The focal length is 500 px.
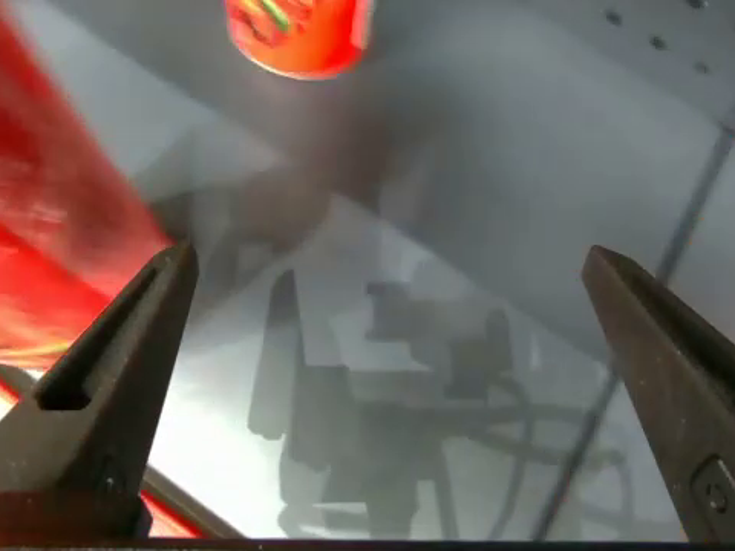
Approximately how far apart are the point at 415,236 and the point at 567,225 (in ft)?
0.262

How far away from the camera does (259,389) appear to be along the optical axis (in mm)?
203

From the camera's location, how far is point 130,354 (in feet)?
0.276

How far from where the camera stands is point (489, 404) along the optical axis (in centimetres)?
21.3

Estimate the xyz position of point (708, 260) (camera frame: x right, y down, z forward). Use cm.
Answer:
(17.5, -0.7, 25.7)

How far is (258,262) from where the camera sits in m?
0.221

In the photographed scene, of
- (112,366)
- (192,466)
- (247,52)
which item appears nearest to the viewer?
(112,366)

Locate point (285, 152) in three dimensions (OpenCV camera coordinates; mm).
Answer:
(-40, -60, 241)

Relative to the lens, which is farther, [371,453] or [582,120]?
[582,120]

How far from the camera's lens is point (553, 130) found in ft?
0.900

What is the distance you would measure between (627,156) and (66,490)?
29.6 centimetres

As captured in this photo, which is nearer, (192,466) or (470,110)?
(192,466)

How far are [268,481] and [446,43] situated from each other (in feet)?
0.806

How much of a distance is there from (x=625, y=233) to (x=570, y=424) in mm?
105

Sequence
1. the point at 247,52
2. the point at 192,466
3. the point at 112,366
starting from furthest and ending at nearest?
the point at 247,52
the point at 192,466
the point at 112,366

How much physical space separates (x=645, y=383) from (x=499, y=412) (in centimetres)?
12.3

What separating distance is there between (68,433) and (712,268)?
28.9 cm

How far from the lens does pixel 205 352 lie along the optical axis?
0.205 m

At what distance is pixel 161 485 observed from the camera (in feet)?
0.611

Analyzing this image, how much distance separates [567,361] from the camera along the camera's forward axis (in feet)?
0.741

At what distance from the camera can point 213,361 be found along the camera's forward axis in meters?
0.204

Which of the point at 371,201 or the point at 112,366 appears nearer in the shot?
the point at 112,366

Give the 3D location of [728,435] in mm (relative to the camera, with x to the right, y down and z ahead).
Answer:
(53, 23, 73)
